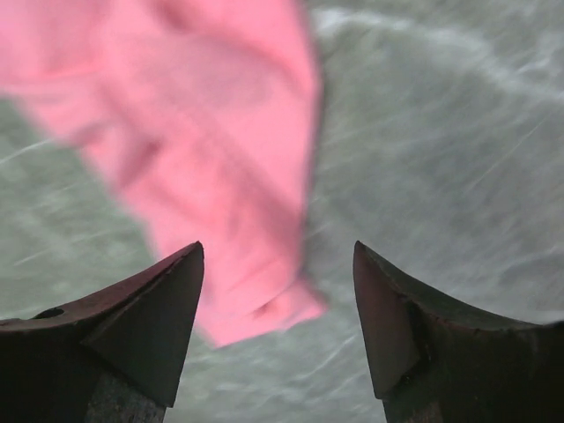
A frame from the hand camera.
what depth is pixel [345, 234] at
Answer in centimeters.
24 cm
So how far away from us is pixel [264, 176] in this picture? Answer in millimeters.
217 mm
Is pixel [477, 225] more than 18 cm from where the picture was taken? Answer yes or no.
yes
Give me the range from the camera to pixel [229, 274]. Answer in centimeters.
25 cm
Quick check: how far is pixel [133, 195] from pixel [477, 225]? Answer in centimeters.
22 cm
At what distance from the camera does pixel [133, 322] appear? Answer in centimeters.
8 cm
